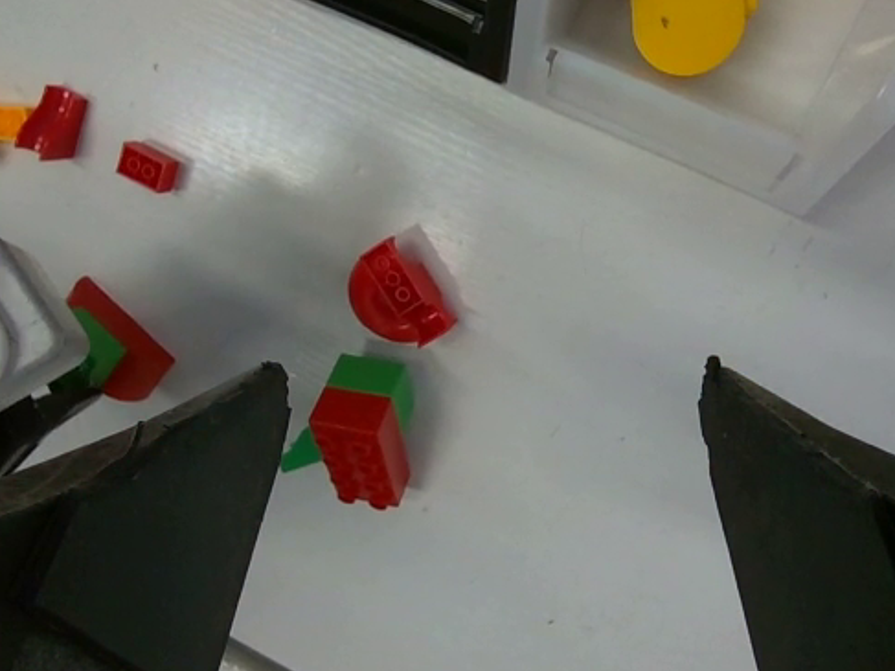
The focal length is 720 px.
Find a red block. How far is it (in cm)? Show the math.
Pixel: (351, 425)
Opposite edges: (324, 459), (401, 433)
Size in the image = √((401 - 324)² + (459 - 433)²) = 81 px
True size ≈ 3.5 cm
Distance from the camera = focal length · true size / size in the image = 720 · 3.5 / 81 = 31.1 cm
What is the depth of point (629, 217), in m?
0.304
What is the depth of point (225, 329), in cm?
35.8
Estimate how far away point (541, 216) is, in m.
0.312
